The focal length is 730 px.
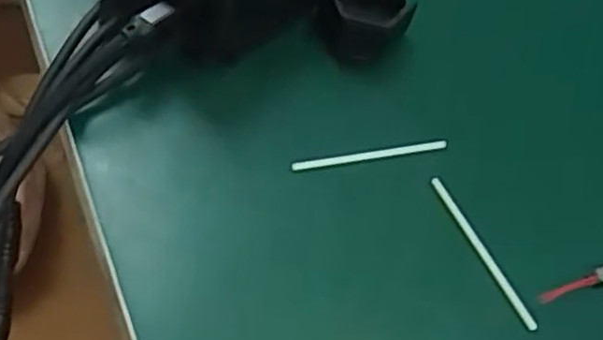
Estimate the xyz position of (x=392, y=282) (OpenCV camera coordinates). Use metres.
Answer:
(0.030, 0.038, 0.257)

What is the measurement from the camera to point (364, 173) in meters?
0.273

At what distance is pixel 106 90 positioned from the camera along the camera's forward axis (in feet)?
0.871

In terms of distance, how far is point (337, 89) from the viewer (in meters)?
0.304

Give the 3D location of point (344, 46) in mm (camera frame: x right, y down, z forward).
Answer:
(17, -51, 306)

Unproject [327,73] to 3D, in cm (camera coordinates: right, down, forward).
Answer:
(1.0, -4.0, 30.6)

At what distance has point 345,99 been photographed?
30.4cm

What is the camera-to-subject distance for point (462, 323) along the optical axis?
0.809ft

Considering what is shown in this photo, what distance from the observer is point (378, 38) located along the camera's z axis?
11.92 inches

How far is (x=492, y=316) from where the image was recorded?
0.807ft

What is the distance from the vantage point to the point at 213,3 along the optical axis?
0.910 feet

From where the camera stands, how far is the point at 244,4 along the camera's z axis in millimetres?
283
